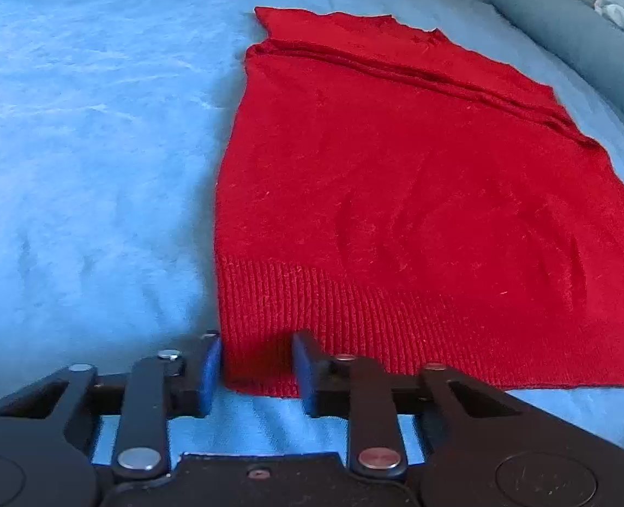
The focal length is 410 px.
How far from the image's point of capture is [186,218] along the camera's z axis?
188 mm

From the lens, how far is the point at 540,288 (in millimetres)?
216

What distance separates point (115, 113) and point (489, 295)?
252mm

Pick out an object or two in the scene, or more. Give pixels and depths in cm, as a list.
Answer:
- red knitted garment [417,209]: 23.0 cm
- blue bed sheet [19,155]: 18.7 cm

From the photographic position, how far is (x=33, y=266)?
0.473 feet

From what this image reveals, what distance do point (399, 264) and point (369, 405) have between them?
0.120m

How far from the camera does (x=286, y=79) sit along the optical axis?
1.066 ft

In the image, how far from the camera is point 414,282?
0.189 meters

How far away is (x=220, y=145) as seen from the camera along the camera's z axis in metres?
0.236

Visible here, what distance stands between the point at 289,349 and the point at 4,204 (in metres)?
0.160

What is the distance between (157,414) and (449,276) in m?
0.163

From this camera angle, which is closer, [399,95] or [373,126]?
[373,126]

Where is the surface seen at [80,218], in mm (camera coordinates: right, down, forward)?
(-108, -16, 169)

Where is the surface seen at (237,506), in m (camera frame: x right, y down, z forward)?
(-0.010, 0.037, 0.051)

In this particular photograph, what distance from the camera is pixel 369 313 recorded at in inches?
6.48

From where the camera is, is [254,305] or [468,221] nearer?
[254,305]

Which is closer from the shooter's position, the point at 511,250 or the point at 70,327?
the point at 70,327

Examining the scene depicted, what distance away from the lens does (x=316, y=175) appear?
0.228 m
